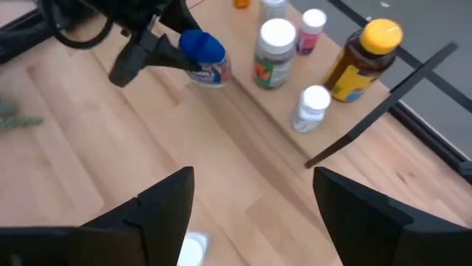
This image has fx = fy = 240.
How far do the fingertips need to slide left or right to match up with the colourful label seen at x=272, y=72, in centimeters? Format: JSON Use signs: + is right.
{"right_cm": 5.1}

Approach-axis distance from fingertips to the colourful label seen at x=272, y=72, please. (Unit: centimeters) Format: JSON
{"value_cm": 29.9}

